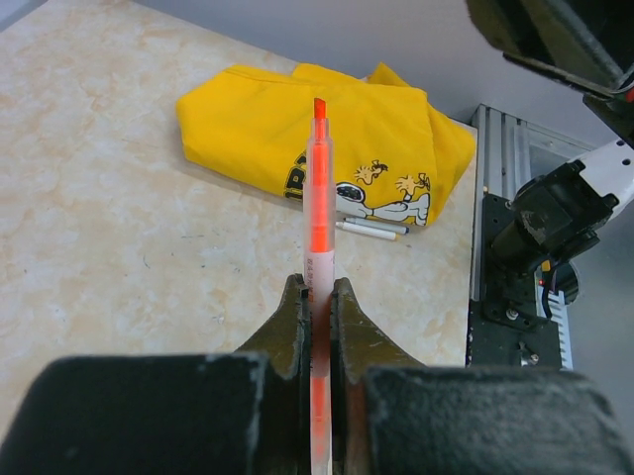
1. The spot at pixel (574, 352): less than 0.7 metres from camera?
yes
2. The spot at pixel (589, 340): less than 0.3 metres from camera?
no
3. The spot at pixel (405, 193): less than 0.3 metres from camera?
no
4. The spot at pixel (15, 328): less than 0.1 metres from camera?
no
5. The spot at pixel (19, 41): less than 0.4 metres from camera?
no
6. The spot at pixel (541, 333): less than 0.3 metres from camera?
no
